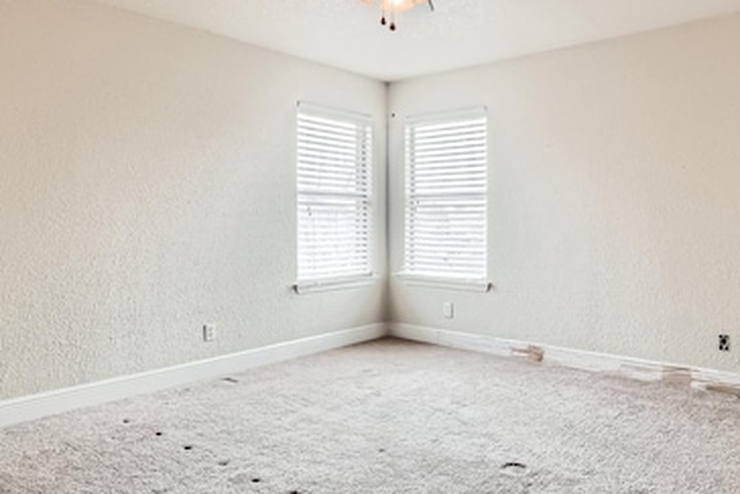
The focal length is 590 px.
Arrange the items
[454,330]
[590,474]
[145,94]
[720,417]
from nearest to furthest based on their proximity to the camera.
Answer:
[590,474] → [720,417] → [145,94] → [454,330]

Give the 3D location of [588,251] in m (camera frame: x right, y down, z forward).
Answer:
(1.61, 0.03, 4.21)

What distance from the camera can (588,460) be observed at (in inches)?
106

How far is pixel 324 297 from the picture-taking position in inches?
198

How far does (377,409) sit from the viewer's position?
350 cm

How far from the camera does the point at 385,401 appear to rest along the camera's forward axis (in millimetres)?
3640

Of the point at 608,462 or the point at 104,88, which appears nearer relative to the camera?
the point at 608,462

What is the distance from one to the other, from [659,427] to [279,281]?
2.83 metres

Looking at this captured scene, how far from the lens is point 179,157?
13.4 feet

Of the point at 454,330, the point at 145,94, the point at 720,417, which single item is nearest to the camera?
the point at 720,417

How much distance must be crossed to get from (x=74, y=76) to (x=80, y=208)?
0.77 metres

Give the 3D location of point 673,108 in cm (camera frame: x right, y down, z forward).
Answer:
(204, -93, 375)

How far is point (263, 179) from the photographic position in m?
4.56

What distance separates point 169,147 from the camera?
4028 mm

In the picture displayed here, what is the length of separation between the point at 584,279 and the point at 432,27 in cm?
210

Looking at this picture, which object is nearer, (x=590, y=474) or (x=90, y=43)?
(x=590, y=474)

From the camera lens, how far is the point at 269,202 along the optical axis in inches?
182

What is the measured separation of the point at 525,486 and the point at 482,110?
10.3 ft

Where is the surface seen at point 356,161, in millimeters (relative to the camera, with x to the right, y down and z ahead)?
(-98, -765, 5267)

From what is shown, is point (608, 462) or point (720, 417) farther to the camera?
point (720, 417)

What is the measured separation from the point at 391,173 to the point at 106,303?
8.73ft

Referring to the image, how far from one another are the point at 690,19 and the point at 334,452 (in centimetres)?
338

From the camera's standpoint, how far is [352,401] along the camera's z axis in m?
3.65
